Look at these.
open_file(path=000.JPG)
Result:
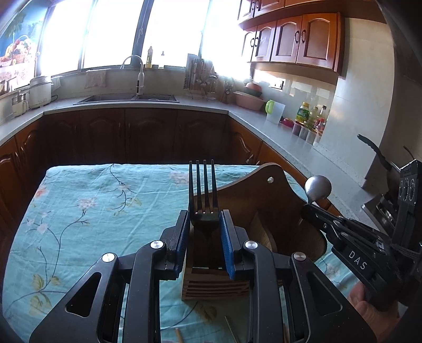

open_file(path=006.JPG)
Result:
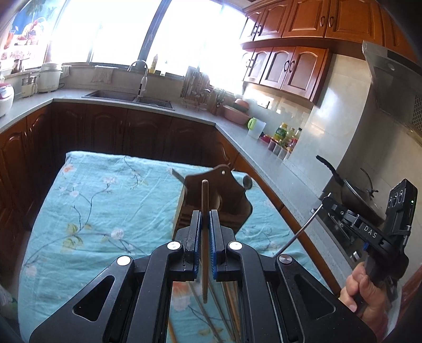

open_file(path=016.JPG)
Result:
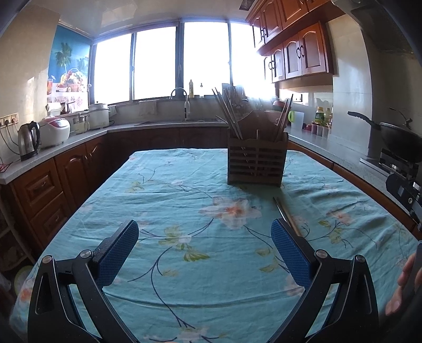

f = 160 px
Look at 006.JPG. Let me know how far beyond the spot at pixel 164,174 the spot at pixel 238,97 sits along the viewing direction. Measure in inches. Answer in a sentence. The extra depth of the spot at pixel 238,97 over the spot at pixel 164,174 is 45.5 in.
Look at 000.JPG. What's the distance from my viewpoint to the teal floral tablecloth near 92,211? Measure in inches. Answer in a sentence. The teal floral tablecloth near 92,211 has a depth from the camera of 10.4 in.
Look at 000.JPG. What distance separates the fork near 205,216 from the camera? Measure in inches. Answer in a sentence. Relative to the camera, the fork near 205,216 sits at a depth of 4.9 in.
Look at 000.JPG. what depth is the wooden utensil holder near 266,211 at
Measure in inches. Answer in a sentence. The wooden utensil holder near 266,211 has a depth from the camera of 6.3 in.
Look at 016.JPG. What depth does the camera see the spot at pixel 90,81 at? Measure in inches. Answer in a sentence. The spot at pixel 90,81 sits 65.8 in from the camera.
